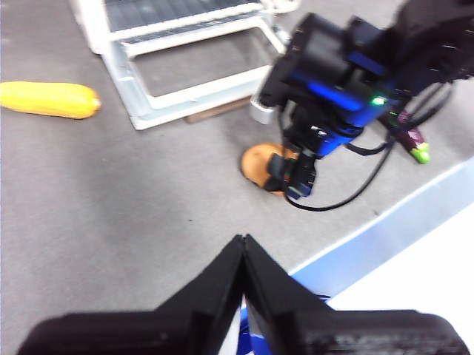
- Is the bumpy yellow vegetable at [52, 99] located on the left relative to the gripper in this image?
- yes
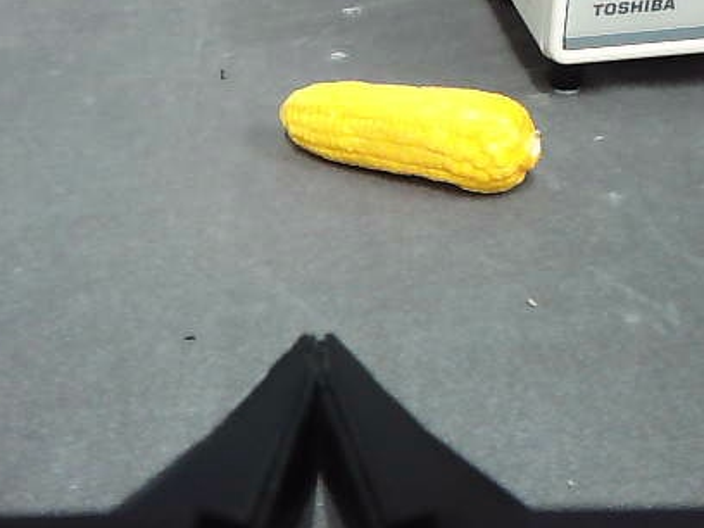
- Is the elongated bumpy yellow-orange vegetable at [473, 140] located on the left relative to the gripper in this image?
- no
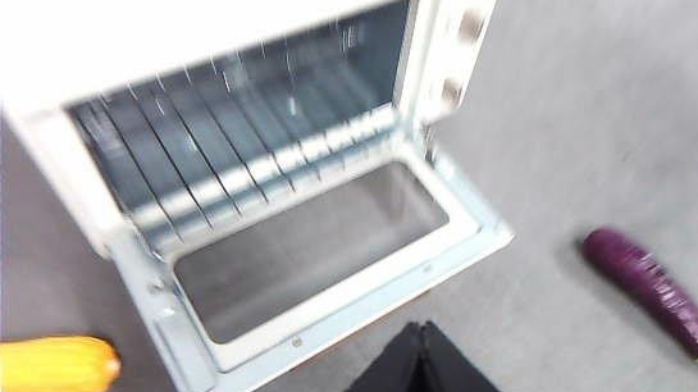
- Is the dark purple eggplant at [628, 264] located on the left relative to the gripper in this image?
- no
